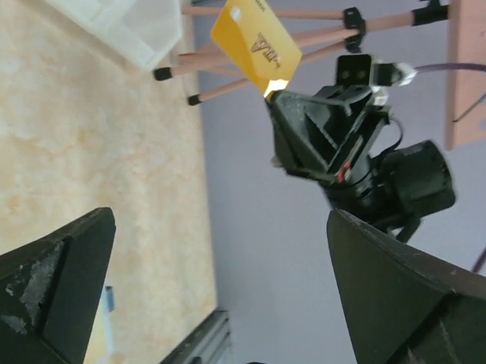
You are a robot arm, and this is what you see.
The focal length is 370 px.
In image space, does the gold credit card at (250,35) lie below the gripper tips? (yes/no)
No.

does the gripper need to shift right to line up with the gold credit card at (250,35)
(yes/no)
Yes.

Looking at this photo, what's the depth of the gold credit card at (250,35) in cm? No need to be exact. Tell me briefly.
Approximately 26 cm.

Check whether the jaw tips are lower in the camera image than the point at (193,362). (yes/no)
No.

